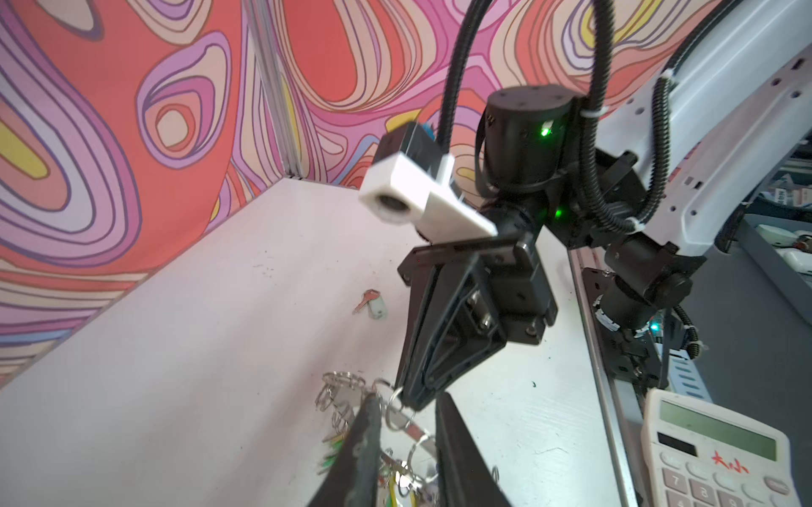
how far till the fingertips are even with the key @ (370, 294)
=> Along the tool axis, the key @ (370, 294) sits beyond the tool tip by 323mm.
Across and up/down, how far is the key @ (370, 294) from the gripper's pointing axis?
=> To center the key @ (370, 294) on the tool axis, the gripper moves 60mm to the left and 185mm down.
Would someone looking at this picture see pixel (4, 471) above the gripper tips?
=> No.
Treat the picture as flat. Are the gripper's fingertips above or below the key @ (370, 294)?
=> In the picture, the gripper's fingertips are below the key @ (370, 294).
